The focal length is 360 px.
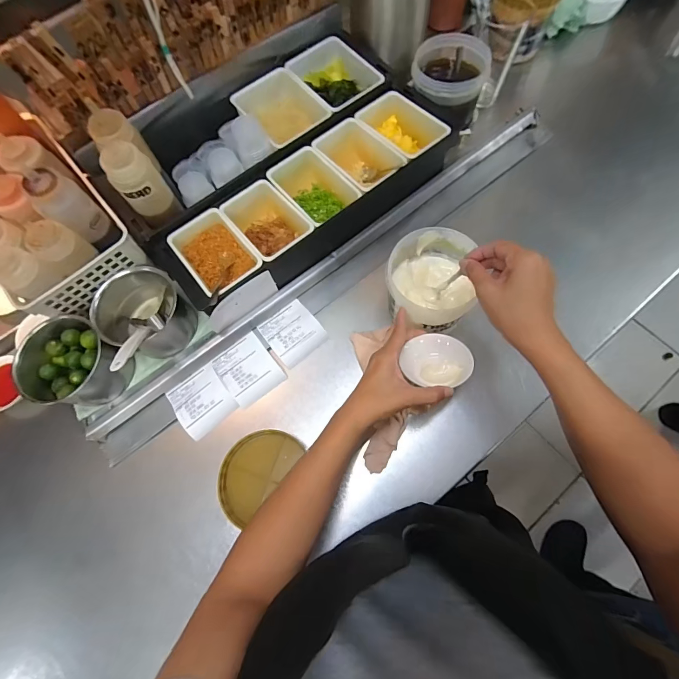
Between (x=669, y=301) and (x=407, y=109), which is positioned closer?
(x=407, y=109)

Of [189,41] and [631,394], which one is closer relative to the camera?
[189,41]

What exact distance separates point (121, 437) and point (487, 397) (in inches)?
20.72

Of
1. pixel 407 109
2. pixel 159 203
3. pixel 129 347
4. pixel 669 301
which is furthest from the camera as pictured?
pixel 669 301

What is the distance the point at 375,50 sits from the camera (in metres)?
0.646

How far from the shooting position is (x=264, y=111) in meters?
0.618

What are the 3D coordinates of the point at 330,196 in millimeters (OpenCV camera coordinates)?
(-15, -239, 604)

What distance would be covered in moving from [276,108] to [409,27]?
0.270m

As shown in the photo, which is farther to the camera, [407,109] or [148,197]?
[407,109]

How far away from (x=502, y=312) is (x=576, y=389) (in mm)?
93

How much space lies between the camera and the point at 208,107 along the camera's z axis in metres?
0.621

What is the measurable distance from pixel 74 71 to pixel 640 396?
175.8cm

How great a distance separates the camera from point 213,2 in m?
0.487

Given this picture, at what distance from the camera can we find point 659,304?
1.557 meters

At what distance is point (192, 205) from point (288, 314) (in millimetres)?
218

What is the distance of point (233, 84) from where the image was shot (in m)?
0.594

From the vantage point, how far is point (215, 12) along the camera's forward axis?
19.50 inches

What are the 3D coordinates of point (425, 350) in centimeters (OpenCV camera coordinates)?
(10.8, 1.4, 45.4)

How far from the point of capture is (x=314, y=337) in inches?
21.36

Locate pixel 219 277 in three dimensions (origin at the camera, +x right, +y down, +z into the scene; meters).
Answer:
(-0.179, -0.092, 0.542)

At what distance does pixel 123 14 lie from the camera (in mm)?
438

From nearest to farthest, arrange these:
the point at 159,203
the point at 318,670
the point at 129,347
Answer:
1. the point at 318,670
2. the point at 129,347
3. the point at 159,203

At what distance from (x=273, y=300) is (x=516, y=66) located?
2.264 feet
